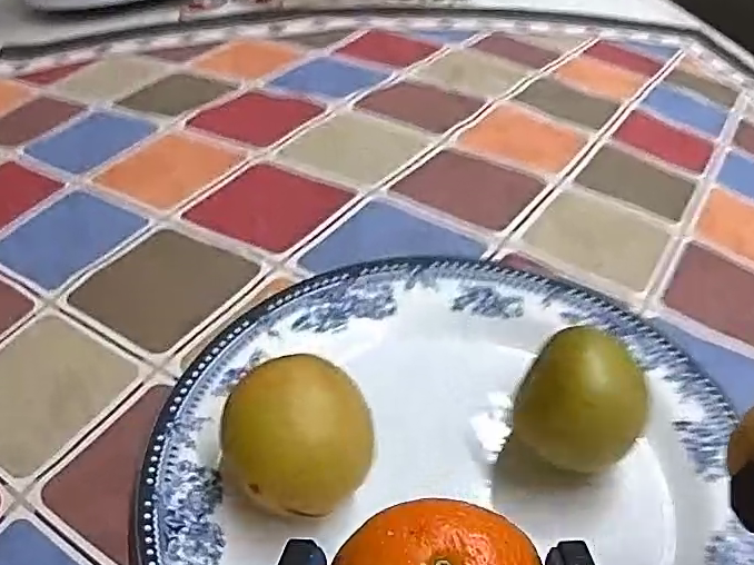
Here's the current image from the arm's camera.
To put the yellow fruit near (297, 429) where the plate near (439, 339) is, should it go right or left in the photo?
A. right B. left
A

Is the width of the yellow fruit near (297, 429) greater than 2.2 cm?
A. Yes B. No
A

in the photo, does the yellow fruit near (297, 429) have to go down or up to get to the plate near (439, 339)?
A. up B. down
A

